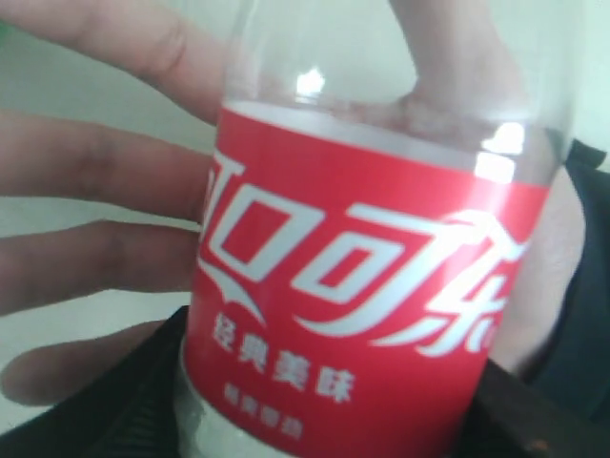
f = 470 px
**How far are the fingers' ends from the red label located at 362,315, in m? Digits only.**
0.058

